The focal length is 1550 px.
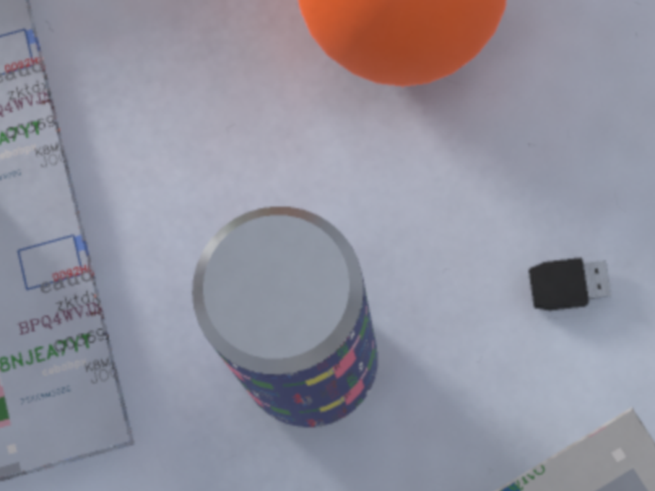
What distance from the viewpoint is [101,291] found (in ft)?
2.024

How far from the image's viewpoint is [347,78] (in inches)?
24.88

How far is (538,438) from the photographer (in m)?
0.591

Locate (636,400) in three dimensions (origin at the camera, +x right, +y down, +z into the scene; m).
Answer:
(0.118, 0.059, 0.592)

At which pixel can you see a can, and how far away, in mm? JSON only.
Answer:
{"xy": [288, 314], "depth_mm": 472}

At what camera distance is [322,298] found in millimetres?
473

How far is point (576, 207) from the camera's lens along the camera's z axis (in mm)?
612

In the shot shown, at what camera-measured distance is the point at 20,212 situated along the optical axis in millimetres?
617

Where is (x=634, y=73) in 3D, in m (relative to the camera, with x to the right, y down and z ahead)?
(0.124, -0.069, 0.624)

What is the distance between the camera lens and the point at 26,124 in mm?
626

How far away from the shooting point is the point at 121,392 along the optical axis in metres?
0.605
